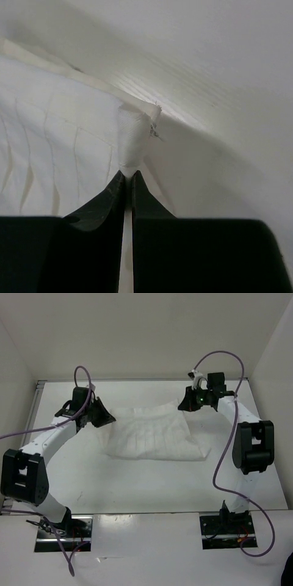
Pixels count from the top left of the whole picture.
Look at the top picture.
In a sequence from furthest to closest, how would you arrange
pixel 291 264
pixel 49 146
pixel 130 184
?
pixel 49 146
pixel 291 264
pixel 130 184

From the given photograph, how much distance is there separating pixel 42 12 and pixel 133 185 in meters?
0.343

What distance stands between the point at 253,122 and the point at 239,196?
72mm

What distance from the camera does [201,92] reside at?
0.250 metres

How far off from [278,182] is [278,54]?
119mm

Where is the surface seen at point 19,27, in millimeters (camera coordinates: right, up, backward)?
(-195, 184, -358)

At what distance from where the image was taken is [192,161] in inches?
9.91

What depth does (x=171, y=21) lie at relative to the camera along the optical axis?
0.870ft

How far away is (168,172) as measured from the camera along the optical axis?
0.261 metres

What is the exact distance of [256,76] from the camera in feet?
0.759

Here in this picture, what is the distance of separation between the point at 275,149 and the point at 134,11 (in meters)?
0.220

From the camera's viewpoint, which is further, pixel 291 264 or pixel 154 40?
pixel 154 40

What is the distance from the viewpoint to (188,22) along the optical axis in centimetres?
25.7

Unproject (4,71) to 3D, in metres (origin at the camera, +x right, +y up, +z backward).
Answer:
(-0.146, 0.077, -0.238)

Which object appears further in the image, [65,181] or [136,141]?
[65,181]

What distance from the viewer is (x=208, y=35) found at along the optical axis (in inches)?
9.81

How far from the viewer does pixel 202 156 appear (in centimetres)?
24.8
